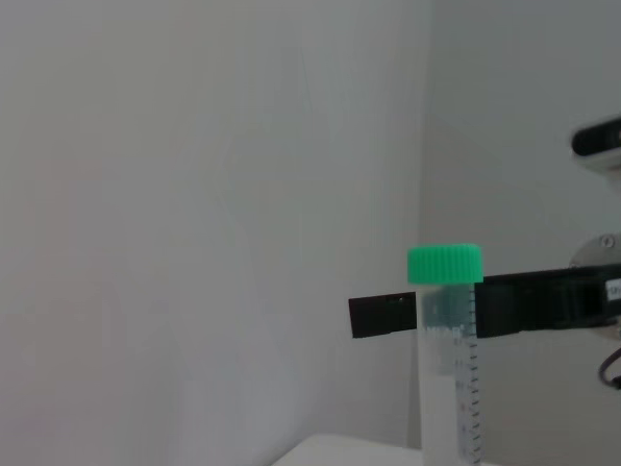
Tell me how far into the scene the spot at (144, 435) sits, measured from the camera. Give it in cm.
51 cm
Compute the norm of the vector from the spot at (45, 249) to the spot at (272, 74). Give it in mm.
314 mm
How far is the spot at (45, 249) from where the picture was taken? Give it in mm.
416 mm
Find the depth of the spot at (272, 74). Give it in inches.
25 in
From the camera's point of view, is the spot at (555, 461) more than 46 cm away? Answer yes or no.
yes
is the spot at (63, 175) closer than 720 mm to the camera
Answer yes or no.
yes
